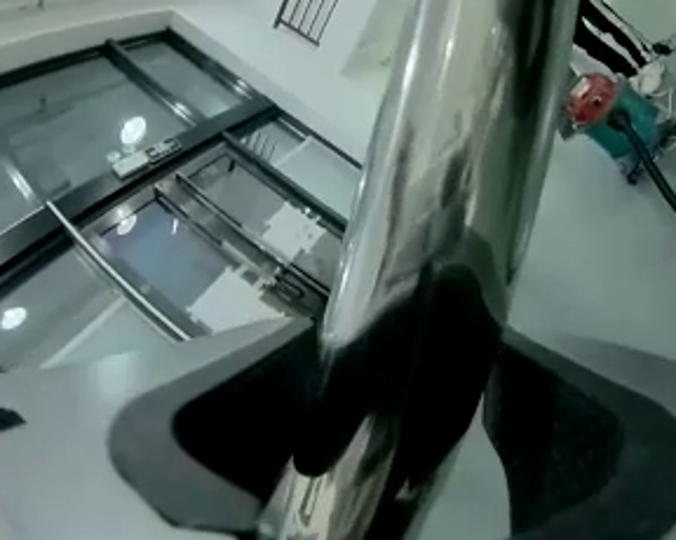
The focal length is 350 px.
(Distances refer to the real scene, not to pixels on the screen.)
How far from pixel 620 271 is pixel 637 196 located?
0.374 m

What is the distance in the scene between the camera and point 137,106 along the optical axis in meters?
3.294

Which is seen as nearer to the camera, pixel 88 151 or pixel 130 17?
pixel 88 151

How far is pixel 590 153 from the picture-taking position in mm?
1714

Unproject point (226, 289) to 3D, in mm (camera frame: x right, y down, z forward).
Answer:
(-809, 163, 2667)

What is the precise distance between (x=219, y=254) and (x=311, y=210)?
1008 mm

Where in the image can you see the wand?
(451,153)

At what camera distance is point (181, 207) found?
2.844 meters

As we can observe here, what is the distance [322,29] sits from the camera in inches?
169.20

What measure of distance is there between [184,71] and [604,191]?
15.240ft

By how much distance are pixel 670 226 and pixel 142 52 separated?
17.251 feet

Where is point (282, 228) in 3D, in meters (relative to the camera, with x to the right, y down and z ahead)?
(-0.489, -0.349, 3.163)

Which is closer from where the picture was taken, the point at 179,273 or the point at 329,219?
the point at 179,273

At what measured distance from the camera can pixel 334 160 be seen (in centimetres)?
398.4

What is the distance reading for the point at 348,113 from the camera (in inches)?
159.74

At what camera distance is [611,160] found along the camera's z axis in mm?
1467

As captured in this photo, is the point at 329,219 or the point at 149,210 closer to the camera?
the point at 149,210

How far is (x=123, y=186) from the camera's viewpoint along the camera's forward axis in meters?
2.619
